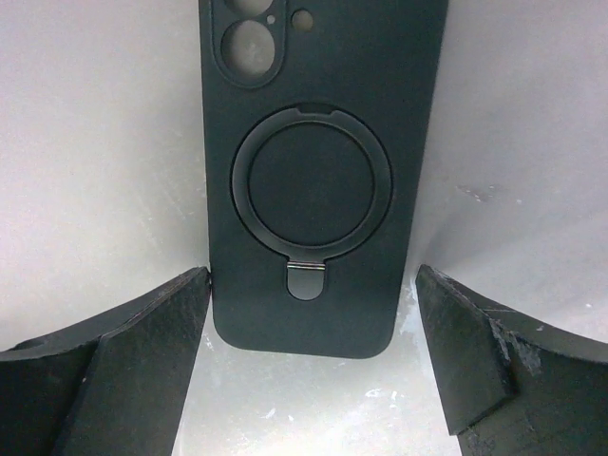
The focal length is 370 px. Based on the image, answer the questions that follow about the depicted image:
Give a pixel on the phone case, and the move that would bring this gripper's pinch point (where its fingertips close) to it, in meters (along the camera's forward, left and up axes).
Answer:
[323,237], offset (-0.011, -0.004, 0.016)

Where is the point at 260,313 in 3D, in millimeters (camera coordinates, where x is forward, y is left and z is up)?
(152, 20, -35)

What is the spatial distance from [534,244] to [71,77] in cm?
18.7

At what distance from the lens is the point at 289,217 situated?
135 millimetres

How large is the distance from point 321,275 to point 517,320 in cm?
7.1

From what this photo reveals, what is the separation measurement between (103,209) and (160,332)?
0.074m

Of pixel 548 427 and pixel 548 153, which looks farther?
pixel 548 153

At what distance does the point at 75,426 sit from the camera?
0.069m

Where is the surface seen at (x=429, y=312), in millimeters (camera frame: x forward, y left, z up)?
(132, -43, -30)

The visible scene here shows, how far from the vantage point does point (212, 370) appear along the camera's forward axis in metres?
0.180

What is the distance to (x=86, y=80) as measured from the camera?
0.133 meters

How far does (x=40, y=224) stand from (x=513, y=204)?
7.60 inches

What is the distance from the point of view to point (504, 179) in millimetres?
138

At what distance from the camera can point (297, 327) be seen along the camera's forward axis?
0.502ft

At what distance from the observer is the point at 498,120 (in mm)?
131

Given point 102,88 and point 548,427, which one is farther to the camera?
point 102,88

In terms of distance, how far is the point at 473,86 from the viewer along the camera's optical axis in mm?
127

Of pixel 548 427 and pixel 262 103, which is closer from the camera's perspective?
pixel 548 427
